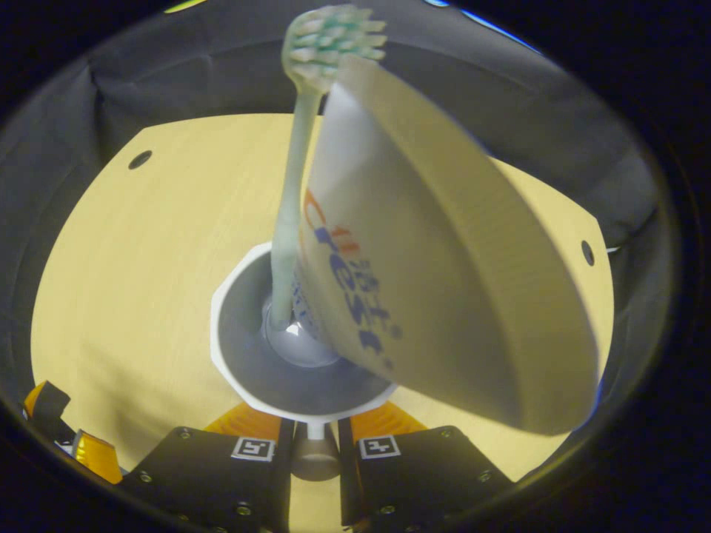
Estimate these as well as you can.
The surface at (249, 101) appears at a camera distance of 352 millimetres.
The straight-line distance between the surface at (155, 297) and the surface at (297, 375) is 197 millimetres.
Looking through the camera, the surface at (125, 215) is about 212 millimetres away.
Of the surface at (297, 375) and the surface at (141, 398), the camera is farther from the surface at (141, 398).
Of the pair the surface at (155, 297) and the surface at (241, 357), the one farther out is the surface at (155, 297).
